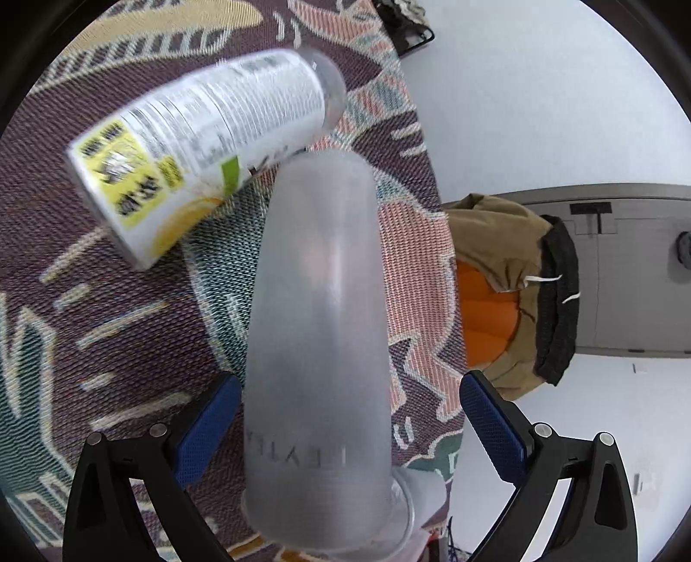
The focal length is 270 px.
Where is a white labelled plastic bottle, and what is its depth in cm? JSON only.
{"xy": [318, 410], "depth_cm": 9.2}
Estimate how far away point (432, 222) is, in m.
0.189
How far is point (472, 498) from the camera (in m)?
0.607
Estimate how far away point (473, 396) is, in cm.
9.7
